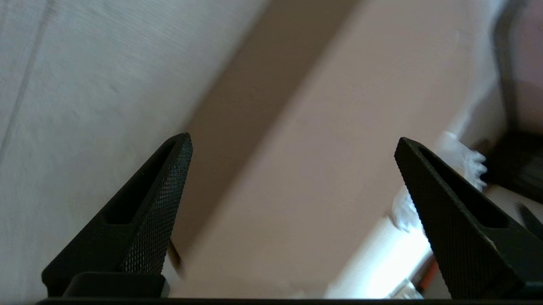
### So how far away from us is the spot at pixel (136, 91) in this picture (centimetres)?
25.5 centimetres.

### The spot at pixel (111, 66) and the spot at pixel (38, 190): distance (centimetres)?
13.3 centimetres.

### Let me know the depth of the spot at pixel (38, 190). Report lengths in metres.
0.247 metres.

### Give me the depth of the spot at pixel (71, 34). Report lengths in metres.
0.215 metres.

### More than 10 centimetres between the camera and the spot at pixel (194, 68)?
Yes.

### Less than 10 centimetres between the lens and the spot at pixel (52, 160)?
No.

